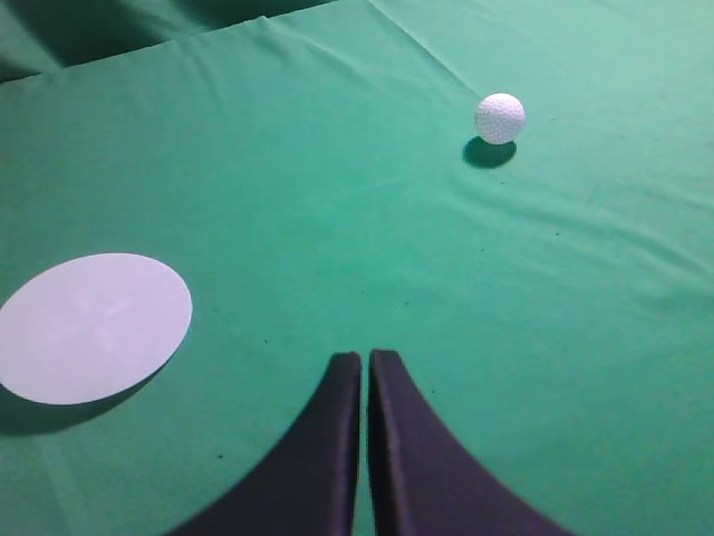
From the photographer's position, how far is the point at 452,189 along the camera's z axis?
425 mm

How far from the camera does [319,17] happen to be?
66.9 centimetres

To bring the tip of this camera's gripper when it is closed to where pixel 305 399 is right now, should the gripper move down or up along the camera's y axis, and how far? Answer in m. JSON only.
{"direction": "down", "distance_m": 0.053}

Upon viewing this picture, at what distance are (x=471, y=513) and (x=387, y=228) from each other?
1.115 feet

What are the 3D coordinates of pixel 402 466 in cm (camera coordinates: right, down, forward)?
(0.6, 3.0, 7.5)

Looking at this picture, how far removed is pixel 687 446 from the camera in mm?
274

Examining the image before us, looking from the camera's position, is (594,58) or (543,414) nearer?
(543,414)

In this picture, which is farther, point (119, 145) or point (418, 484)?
point (119, 145)

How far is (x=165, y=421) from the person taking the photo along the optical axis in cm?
30.7

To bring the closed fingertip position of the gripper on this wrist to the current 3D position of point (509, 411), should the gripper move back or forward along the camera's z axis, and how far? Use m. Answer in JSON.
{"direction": "forward", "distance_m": 0.174}

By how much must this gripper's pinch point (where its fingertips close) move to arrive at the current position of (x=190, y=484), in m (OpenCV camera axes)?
(-0.087, 0.087, 0.161)

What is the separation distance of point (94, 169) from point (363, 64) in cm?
28.3

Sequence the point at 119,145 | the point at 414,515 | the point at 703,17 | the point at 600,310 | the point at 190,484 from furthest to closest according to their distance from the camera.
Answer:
1. the point at 703,17
2. the point at 119,145
3. the point at 600,310
4. the point at 190,484
5. the point at 414,515

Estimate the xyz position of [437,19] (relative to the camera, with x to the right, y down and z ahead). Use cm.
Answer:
(9.3, -26.5, 63.8)

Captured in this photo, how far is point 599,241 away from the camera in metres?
0.375

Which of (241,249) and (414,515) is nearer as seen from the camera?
(414,515)

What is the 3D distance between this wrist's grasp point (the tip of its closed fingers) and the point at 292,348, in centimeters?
21.9

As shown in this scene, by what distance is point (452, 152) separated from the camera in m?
0.458

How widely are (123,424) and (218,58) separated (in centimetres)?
43.8

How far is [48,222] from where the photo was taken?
435mm

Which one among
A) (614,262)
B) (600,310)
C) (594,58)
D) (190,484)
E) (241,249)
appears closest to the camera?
(190,484)

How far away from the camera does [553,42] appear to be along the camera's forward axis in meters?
0.577

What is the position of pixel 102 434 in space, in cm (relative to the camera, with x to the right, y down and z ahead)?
(-14.0, 10.2, 30.4)

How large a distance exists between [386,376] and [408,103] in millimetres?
447

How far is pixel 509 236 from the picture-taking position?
0.385 metres

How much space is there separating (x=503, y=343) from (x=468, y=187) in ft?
0.476

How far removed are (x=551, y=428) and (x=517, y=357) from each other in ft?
0.144
